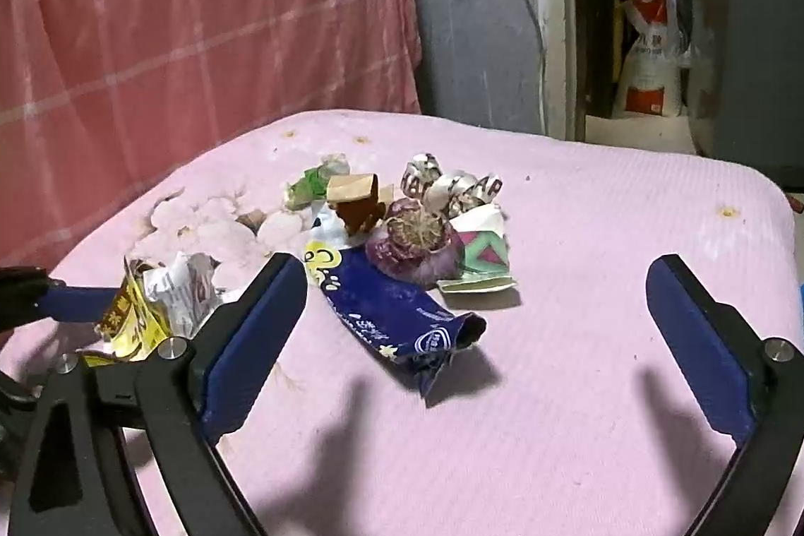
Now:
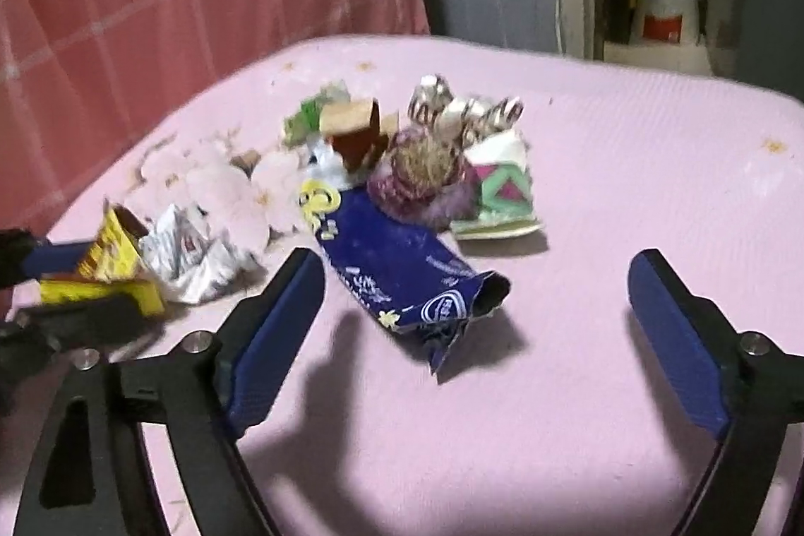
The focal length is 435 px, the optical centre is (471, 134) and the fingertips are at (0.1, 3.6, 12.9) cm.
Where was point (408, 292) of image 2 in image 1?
[401, 332]
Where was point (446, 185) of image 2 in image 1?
[434, 248]
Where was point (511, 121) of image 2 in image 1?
[491, 196]
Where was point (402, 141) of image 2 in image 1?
[397, 210]
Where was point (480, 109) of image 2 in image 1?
[464, 184]
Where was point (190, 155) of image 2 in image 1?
[199, 210]
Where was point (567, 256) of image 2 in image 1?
[538, 309]
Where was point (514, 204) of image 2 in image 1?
[493, 266]
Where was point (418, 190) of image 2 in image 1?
[410, 252]
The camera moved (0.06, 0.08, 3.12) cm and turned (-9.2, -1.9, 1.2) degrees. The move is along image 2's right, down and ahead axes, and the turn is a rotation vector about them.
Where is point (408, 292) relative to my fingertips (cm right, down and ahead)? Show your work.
Same point in image 1: (401, 332)
Lens distortion: too large to triangulate
Depth ~ 12.3 cm
Right of the camera ~ -1.9 cm
Down from the camera ~ 4.7 cm
From the fingertips = (right, down, depth) - fingertips = (-1.9, 4.7, 12.3) - (0.1, 3.6, 12.9) = (-2.0, 1.1, -0.6) cm
Is that point where the fingertips would close? yes
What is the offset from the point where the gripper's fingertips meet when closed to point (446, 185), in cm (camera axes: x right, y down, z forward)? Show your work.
Same point in image 1: (434, 248)
Lens distortion: small
Without the rotation = (434, 248) rotated by (9.2, 1.9, -1.2) degrees = (451, 176)
Shift in y = 176 - 185 = -9 px, too small to triangulate
Depth ~ 17.2 cm
Right of the camera = (x - centre x) * depth / focal length = (446 - 471) * 17.2 / 435 = -1.0 cm
Down from the camera = (y - centre y) * depth / focal length = (185 - 134) * 17.2 / 435 = 2.0 cm
From the fingertips = (right, down, depth) - fingertips = (-1.0, 2.0, 17.2) - (0.1, 3.6, 12.9) = (-1.1, -1.6, 4.3) cm
Is that point where the fingertips would close? no
